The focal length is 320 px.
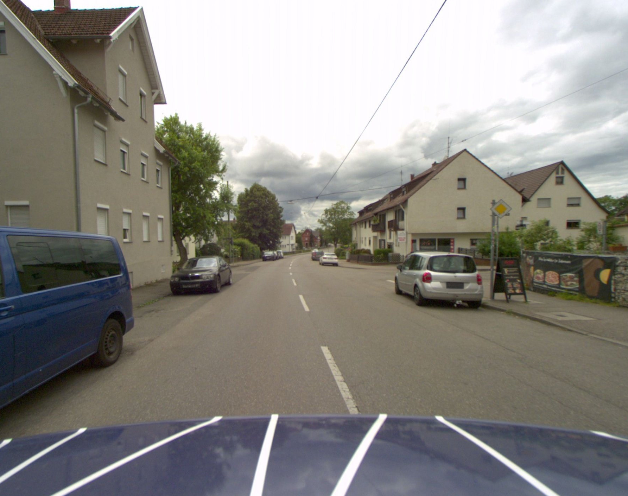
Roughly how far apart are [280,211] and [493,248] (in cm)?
4703

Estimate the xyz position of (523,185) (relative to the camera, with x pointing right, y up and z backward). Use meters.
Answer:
(27.52, 8.27, -46.99)

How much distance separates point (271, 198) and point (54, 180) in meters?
57.3

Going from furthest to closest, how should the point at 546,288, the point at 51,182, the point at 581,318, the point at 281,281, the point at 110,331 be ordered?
1. the point at 281,281
2. the point at 546,288
3. the point at 51,182
4. the point at 581,318
5. the point at 110,331

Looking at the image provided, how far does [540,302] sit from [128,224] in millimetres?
15533

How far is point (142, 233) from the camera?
14.3 metres

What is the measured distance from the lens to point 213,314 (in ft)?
27.9

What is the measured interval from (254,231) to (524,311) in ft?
189

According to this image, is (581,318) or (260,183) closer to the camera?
(581,318)

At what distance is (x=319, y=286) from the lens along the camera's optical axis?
1484cm

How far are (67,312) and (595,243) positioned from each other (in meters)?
38.6

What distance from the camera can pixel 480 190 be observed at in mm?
31928

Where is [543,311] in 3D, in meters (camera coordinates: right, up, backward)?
(6.05, -1.72, -9.44)

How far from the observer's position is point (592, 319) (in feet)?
27.8

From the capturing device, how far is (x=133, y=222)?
13465 mm

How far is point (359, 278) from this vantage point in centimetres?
1998

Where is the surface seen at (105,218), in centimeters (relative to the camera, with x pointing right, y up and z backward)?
(-796, 113, -1126)

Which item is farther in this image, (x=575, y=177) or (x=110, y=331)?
(x=575, y=177)

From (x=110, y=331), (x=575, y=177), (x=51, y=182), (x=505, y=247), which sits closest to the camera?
(x=110, y=331)

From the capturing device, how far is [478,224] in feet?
105

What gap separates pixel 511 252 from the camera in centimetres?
2572

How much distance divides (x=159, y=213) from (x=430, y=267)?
1382cm
